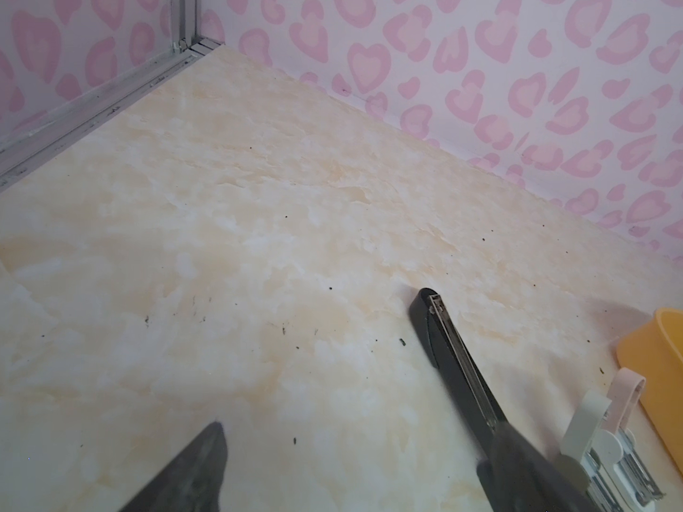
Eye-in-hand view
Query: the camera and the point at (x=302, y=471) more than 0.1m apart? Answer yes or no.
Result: yes
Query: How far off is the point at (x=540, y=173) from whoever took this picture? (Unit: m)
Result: about 0.60m
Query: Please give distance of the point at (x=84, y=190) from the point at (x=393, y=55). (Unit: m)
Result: about 0.46m
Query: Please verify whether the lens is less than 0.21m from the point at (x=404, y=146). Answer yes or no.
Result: no
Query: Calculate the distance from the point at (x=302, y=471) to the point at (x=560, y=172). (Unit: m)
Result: about 0.66m
